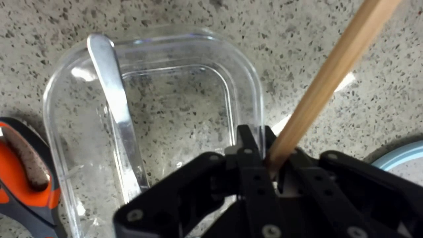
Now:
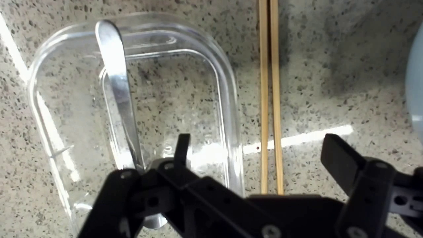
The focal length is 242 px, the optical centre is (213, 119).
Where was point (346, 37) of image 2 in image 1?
out of view
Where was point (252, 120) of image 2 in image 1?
[336, 7]
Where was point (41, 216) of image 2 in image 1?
hidden
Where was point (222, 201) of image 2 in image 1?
on the gripper
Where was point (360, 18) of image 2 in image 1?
out of view
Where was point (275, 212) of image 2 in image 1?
on the gripper
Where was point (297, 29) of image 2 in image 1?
out of view
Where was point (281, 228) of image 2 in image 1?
on the gripper
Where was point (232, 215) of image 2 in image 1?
on the gripper
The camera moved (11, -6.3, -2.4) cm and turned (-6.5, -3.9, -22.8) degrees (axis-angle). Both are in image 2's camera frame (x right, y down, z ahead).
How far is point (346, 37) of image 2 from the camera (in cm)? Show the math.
In image 1: out of view, so can't triangulate
Estimated depth ~ 17.6 cm
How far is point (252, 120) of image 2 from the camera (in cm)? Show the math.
In image 1: (336, 7)
Lens distortion: small
With the camera's turn undone = (336, 7) rotated by (6.5, 3.9, 22.8) degrees = (407, 33)
Shift in x = 407 - 252 = 155 px
Pixels from centre = 407 - 213 = 194 px
Depth = (focal length * move right - pixels from centre * move ahead) / shift = (242 * 11 - 194 * (-2.4)) / 155 = (2662 - (-465.6)) / 155 = 3127.6 / 155 = 20.2 cm
